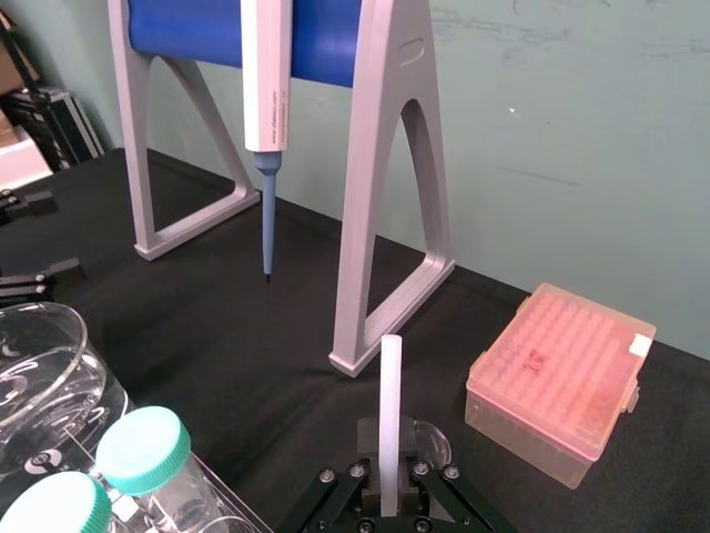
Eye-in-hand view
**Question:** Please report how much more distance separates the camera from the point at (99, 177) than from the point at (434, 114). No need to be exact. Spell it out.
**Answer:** Thirty-six centimetres

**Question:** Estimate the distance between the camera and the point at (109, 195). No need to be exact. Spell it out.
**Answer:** Sixty-one centimetres

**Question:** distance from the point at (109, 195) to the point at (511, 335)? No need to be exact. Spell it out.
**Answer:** Fifty-seven centimetres

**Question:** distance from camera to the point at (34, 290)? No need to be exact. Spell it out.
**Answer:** Thirty centimetres

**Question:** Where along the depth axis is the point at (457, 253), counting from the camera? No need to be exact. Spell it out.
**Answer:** Eighty-one centimetres

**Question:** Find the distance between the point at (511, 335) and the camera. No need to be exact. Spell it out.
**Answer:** Thirty centimetres

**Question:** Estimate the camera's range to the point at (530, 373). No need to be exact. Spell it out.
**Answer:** Twenty-eight centimetres

